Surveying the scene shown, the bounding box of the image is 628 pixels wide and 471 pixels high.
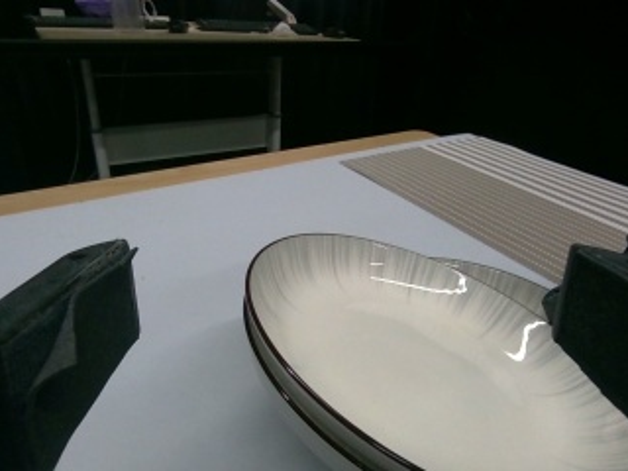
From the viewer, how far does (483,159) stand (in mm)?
603

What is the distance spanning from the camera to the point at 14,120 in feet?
4.398

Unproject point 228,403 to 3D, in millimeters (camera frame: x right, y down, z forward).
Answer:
(-46, 91, 228)

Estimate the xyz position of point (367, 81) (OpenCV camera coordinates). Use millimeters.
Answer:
(205, -588, 1630)

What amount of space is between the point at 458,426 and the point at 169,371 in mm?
159

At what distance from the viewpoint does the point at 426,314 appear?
0.940ft

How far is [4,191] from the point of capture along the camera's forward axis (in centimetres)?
141.3

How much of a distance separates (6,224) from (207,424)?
284 mm

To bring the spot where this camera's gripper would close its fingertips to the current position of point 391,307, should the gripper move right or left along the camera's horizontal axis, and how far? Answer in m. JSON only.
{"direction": "right", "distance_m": 0.044}

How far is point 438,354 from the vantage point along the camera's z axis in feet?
0.853

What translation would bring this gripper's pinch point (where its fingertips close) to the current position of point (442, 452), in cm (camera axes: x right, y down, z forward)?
(5.4, 9.6, 8.9)

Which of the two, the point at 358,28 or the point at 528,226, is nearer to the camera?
the point at 528,226

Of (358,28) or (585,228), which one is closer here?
(585,228)

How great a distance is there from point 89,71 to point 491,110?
1286 millimetres

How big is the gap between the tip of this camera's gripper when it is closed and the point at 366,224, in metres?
0.304

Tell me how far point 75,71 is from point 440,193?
1.505 meters

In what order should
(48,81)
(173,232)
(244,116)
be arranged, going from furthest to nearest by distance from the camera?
(244,116) > (48,81) > (173,232)

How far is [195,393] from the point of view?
23.2 cm

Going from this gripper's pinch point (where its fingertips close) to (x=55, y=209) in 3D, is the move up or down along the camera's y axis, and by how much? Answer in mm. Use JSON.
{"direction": "up", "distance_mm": 33}

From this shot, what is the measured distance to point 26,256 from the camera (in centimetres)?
32.7

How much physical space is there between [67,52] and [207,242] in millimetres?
914

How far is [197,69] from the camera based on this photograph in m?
1.645

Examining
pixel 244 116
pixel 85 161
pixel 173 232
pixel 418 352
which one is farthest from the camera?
pixel 244 116

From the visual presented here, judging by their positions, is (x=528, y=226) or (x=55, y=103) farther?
(x=55, y=103)

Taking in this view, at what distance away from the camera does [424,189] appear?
497 mm

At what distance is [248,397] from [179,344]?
6.0 centimetres

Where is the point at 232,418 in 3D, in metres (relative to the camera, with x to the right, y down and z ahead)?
(-0.043, 0.096, 0.221)
